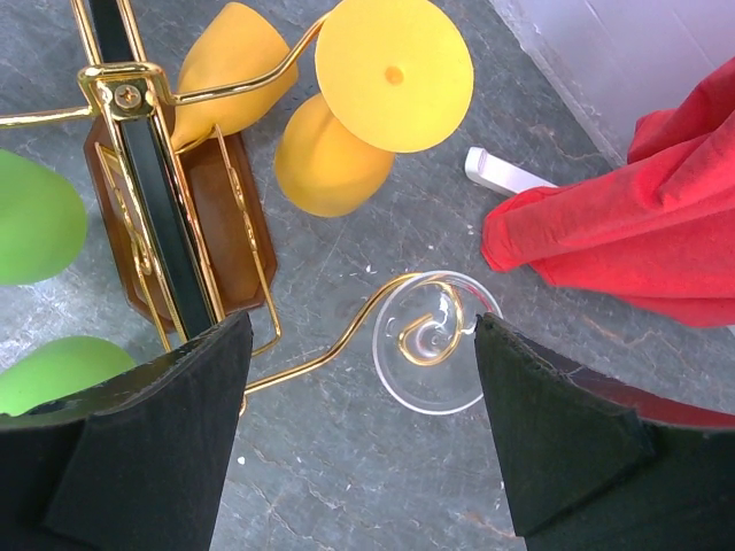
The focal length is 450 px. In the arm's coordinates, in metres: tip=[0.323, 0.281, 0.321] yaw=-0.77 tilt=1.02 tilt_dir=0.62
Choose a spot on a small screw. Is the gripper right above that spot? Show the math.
Small screw: pixel (129, 98)
Spot straight below the gripper: (279, 326)
Offset right in the picture: about -0.077 m
Offset up in the picture: about 0.076 m
Picture right, in the arm's axes = (cos(yaw), sin(yaw)) = (cos(-0.77), sin(-0.77)) = (0.718, -0.696)
Picture up, in the arm's axes = (-sin(yaw), cos(yaw)) = (0.696, 0.718)
Move = offset right * picture right + offset up * picture up = -0.077 * (0.718, -0.696) + 0.076 * (0.696, 0.718) = (-0.002, 0.108) m
Target = tip + move = (0.323, 0.281) + (-0.002, 0.108) = (0.321, 0.389) m
Length of the move = sqrt((-0.002)^2 + 0.108^2) = 0.108 m
Lined up (within 0.02 m)? 0.108 >= 0.02, so no
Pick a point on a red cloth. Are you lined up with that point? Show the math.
Red cloth: pixel (674, 194)
Spot straight below the gripper: (279, 326)
Offset right in the picture: about 0.205 m
Offset up in the picture: about 0.076 m
Picture right, in the arm's axes = (cos(yaw), sin(yaw)) = (cos(-0.77), sin(-0.77)) = (0.718, -0.696)
Picture up, in the arm's axes = (-sin(yaw), cos(yaw)) = (0.696, 0.718)
Move = offset right * picture right + offset up * picture up = 0.205 * (0.718, -0.696) + 0.076 * (0.696, 0.718) = (0.200, -0.088) m
Target = tip + move = (0.323, 0.281) + (0.200, -0.088) = (0.523, 0.193) m
Length of the move = sqrt(0.200^2 + (-0.088)^2) = 0.219 m
Lined up (within 0.02 m)? 0.219 >= 0.02, so no
